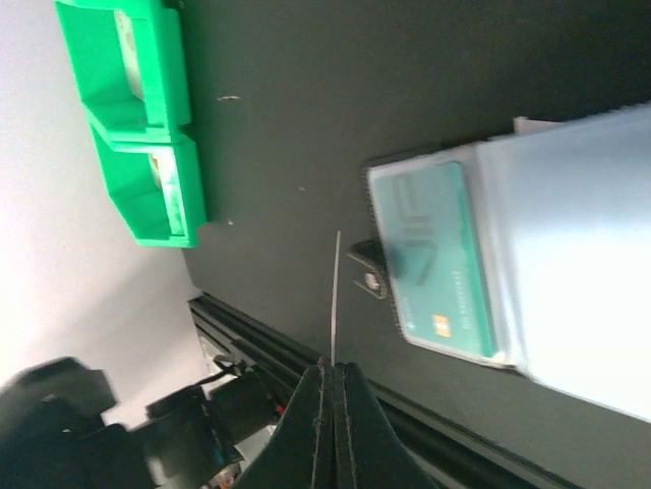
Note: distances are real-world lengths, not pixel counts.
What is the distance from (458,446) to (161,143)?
34.9 centimetres

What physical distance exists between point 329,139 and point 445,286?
109mm

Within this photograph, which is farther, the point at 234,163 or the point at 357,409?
the point at 234,163

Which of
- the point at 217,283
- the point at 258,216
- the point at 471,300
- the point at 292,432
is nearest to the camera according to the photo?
the point at 292,432

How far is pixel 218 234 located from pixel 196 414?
0.19 meters

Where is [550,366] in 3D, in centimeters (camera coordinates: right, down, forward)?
(8.7, 4.6, 15.0)

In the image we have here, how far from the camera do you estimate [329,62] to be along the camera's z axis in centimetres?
21.3

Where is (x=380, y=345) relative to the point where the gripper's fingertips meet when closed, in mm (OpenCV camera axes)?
(35, 31, 160)

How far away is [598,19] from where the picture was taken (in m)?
0.11

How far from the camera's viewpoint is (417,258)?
0.19 meters

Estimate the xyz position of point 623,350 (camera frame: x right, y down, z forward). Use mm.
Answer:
(98, 34, 127)

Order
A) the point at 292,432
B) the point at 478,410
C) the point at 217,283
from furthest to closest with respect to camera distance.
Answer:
the point at 217,283 → the point at 478,410 → the point at 292,432

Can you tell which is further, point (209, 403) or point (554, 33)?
point (209, 403)

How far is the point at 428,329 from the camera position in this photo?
0.656ft

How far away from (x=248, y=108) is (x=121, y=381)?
0.55m

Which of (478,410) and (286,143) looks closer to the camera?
(478,410)

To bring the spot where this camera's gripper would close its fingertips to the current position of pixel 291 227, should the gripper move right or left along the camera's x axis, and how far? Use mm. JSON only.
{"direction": "left", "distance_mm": 26}

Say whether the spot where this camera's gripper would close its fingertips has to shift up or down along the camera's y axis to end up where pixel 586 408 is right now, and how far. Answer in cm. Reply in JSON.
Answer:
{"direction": "down", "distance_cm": 3.0}

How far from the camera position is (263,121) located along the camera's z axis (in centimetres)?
29.0

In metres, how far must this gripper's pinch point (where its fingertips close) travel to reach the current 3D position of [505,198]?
0.10

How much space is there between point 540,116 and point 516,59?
21mm

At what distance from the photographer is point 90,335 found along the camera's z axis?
61.9 cm

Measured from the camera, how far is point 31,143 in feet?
1.83

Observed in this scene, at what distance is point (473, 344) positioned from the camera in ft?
0.58

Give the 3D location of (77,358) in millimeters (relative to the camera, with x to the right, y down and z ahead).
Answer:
(-380, 175, 615)

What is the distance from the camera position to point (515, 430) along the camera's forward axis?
7.33 inches

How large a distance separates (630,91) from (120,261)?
667 millimetres
